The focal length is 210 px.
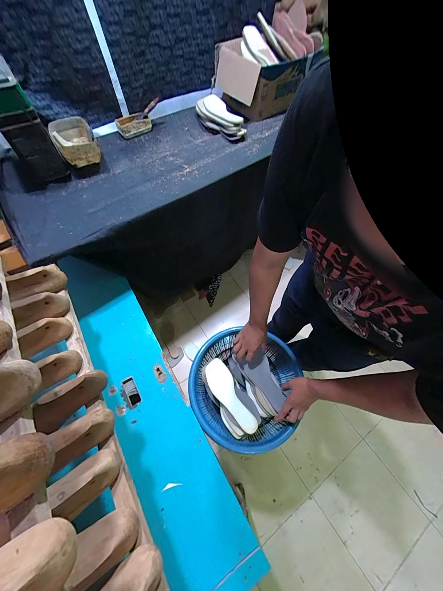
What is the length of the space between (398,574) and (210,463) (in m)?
1.102

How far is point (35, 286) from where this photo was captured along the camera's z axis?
52.3 centimetres

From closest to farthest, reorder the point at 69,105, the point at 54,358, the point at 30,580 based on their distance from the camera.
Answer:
the point at 30,580, the point at 54,358, the point at 69,105

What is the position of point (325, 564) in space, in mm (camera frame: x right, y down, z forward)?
(448, 1165, 922)

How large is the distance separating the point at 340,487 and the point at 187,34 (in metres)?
2.128

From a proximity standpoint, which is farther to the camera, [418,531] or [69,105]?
[418,531]

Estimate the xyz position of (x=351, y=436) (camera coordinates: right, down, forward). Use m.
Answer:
(0.694, 0.753, 1.139)

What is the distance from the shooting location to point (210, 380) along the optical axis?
0.714 m

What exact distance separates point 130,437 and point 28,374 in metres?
0.488

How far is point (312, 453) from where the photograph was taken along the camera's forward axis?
1105 millimetres

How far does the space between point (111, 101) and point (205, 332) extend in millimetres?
1217

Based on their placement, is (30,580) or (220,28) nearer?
(30,580)

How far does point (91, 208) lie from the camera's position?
664 millimetres

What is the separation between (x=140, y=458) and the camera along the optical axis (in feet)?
1.985

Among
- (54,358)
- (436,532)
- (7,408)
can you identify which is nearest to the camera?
(7,408)

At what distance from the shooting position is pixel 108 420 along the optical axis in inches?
15.84

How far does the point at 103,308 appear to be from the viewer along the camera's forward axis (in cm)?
79.2

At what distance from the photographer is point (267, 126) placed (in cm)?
88.1

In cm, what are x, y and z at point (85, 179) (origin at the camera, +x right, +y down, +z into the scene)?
(-48.1, -40.8, 75.2)

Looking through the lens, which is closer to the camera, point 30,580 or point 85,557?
point 30,580

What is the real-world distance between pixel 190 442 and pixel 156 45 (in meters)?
1.437

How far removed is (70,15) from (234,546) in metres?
1.505

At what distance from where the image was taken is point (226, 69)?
2.799 feet
